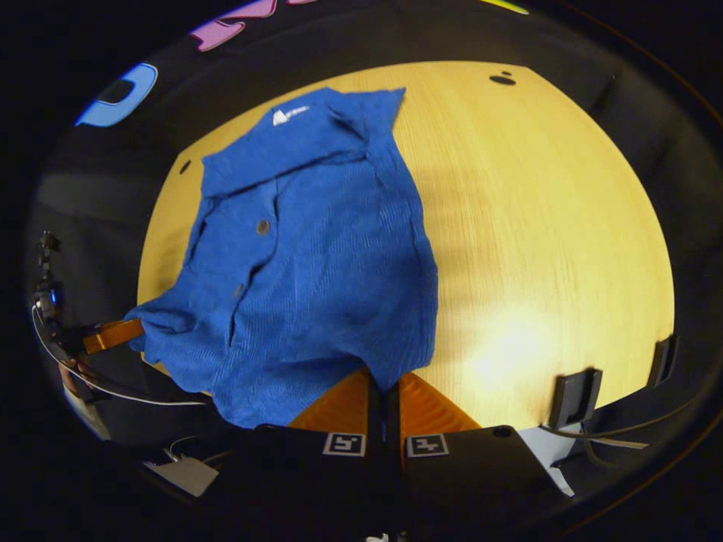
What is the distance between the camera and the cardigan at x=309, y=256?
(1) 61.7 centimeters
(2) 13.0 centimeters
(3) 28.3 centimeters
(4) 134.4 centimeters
(3)
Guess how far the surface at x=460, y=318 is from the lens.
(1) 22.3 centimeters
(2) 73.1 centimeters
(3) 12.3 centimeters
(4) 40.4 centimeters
(1)
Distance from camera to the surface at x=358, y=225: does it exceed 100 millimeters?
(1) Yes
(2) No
(1)
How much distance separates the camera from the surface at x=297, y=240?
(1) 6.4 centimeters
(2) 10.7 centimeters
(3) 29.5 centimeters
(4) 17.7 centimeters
(3)
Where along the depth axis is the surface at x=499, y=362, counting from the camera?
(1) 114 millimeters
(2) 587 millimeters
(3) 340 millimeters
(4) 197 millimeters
(4)
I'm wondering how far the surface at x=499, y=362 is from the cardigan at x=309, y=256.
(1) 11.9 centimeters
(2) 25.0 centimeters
(2)
